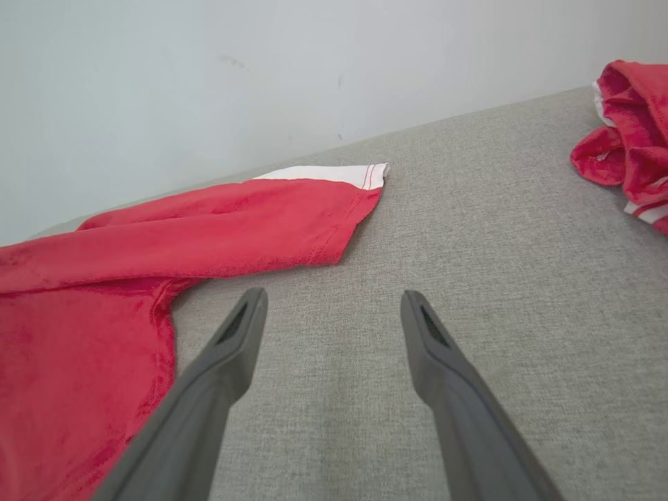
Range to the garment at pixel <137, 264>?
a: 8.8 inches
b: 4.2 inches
a
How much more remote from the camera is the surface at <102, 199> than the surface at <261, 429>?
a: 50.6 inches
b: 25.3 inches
b
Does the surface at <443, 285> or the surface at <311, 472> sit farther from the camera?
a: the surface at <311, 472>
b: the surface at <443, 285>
b
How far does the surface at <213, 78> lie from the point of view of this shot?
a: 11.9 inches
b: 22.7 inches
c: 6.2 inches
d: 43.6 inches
b
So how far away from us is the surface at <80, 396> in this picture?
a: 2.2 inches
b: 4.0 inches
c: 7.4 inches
c
